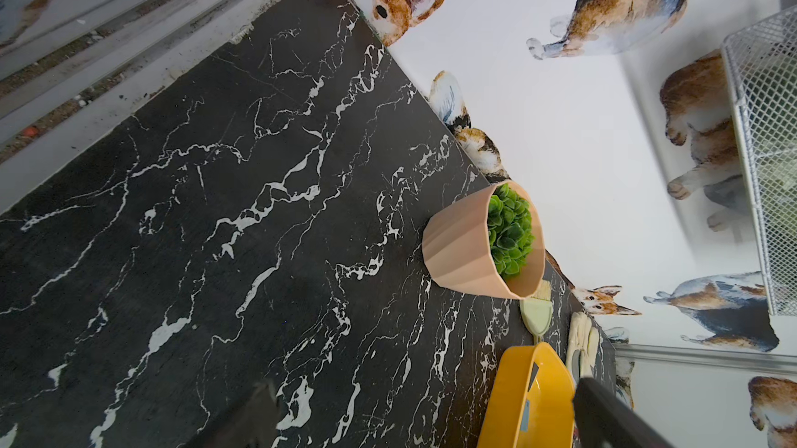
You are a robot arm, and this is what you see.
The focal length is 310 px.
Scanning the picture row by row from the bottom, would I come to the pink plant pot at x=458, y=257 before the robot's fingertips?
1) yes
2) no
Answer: 2)
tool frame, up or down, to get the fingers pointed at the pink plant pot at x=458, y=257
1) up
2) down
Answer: 2)
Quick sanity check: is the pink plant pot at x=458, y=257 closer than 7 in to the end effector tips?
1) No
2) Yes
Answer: 1)
